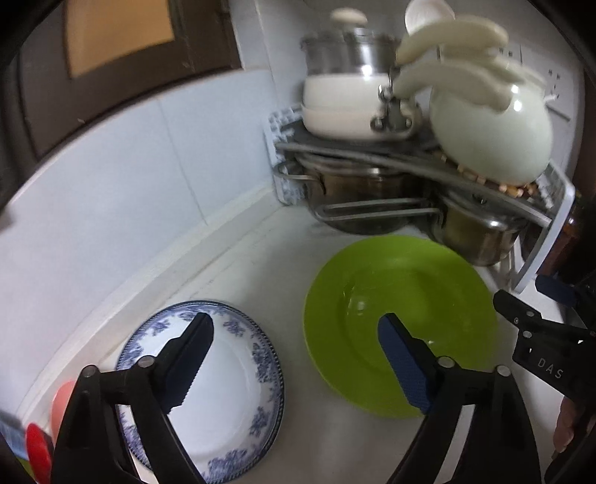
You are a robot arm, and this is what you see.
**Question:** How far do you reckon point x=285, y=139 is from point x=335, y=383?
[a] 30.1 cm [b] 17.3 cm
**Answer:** [a]

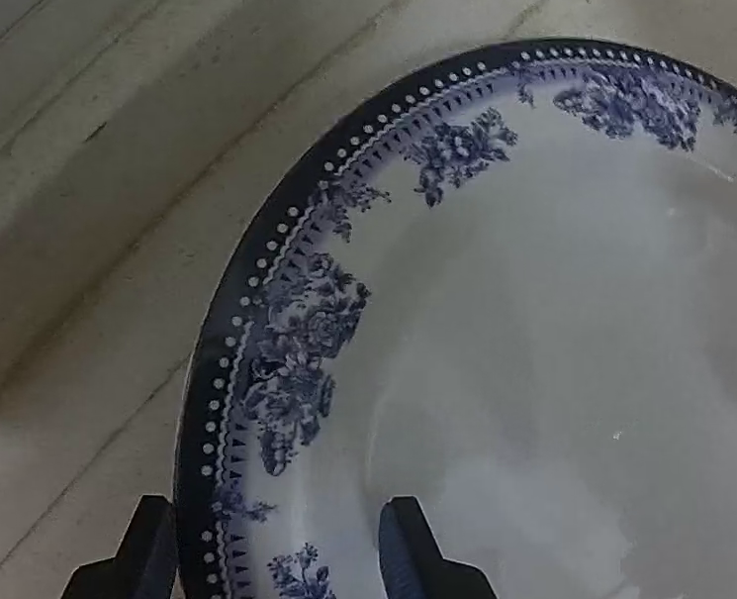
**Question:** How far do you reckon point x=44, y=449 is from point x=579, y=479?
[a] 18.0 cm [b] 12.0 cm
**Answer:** [b]

